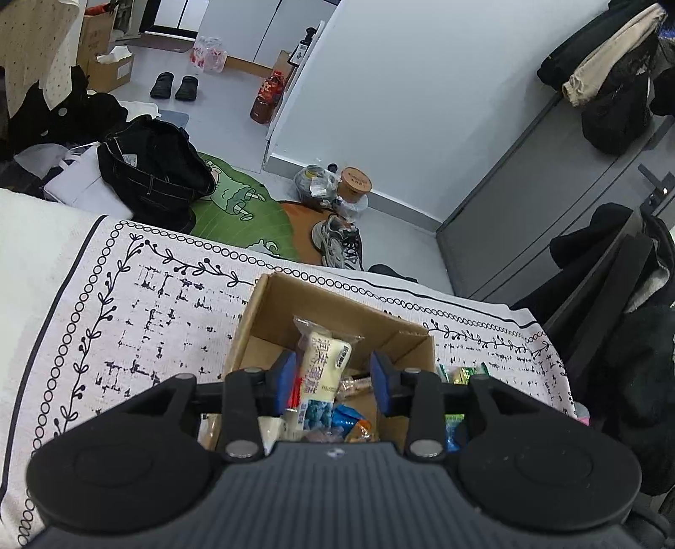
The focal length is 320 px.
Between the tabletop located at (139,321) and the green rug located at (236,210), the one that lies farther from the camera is the green rug.
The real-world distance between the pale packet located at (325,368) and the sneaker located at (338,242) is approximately thirty-one inches.
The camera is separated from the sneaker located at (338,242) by thirty-nine inches.
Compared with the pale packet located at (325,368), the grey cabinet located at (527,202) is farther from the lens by thirty-two inches.
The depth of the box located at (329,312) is ten inches.
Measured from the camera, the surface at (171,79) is forty-eight inches away.
